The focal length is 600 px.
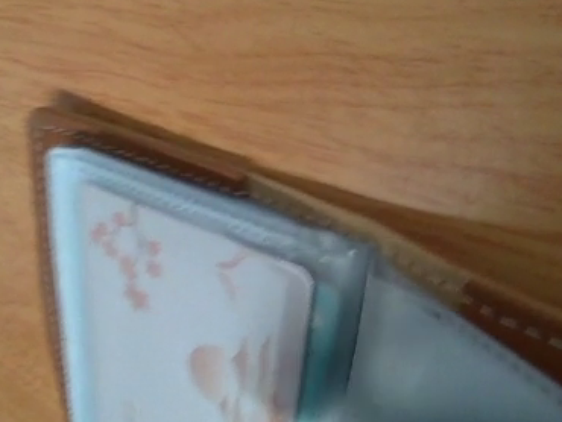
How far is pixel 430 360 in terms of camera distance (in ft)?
0.284

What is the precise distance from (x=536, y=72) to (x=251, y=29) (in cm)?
4.4

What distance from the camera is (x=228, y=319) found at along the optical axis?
0.103 m

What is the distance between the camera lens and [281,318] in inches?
3.79

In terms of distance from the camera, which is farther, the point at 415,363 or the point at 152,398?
the point at 152,398

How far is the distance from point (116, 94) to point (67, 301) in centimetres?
4.7

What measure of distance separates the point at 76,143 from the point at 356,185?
65 millimetres

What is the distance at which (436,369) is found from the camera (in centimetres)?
8.6

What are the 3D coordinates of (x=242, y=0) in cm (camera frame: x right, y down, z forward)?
(-0.6, -3.3, 9.7)

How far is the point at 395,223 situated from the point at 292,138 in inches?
0.86

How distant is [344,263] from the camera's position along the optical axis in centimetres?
8.9

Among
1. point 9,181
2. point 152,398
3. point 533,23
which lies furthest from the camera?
point 9,181

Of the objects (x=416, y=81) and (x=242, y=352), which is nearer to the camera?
(x=416, y=81)

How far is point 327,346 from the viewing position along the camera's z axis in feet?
0.309

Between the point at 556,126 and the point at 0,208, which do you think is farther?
the point at 0,208

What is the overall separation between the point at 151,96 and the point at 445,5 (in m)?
0.059

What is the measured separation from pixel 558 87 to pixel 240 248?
5.1 cm

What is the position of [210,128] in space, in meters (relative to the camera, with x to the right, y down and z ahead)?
(-0.013, -0.015, 0.108)

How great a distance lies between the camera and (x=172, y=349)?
0.115 metres

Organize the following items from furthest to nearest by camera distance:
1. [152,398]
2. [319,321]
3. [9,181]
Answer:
[9,181] → [152,398] → [319,321]

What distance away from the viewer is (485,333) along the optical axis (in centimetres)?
8.3

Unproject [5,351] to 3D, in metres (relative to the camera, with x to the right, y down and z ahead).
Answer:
(-0.088, 0.045, 0.188)

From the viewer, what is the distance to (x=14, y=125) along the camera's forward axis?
14.6 centimetres
